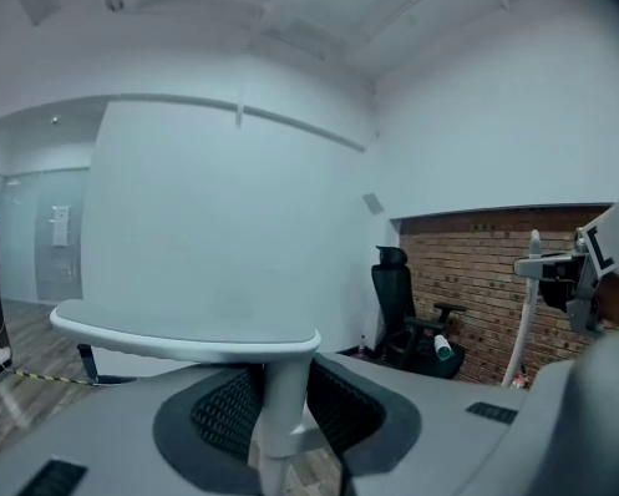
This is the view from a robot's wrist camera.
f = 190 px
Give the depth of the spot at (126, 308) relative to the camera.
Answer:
0.83 m
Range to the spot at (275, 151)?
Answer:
1.37 m
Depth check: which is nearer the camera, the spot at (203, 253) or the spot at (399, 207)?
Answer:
The spot at (203, 253)
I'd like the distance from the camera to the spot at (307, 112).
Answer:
1.46 m
